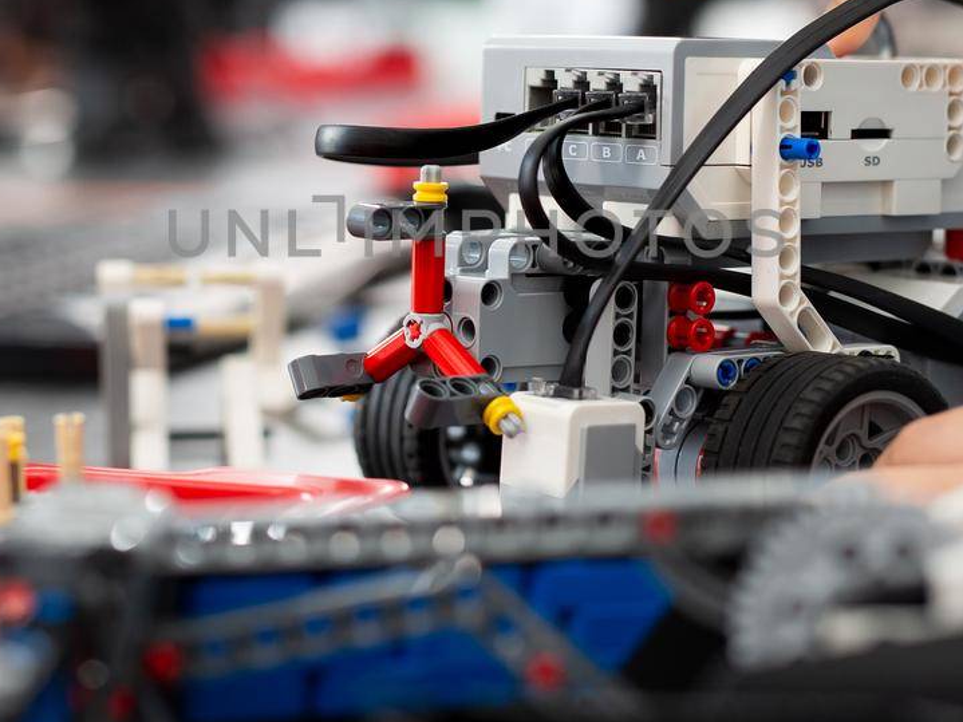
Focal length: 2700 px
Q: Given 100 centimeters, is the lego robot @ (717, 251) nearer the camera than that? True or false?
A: true
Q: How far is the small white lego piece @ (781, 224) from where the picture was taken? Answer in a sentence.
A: The z-distance from the camera to the small white lego piece @ (781, 224) is 68.8 centimeters.
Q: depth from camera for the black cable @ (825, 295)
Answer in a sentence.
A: In camera coordinates, the black cable @ (825, 295) has a depth of 71.0 centimeters.
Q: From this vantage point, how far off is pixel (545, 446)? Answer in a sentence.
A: Along the camera's viewing axis, pixel (545, 446) is 64.7 centimeters out.
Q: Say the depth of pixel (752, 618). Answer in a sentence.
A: The depth at pixel (752, 618) is 52.2 centimeters.
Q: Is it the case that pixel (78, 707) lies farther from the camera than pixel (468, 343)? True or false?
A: false
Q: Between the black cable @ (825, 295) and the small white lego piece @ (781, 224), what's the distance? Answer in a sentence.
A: distance from the black cable @ (825, 295) to the small white lego piece @ (781, 224) is roughly 3.2 centimeters
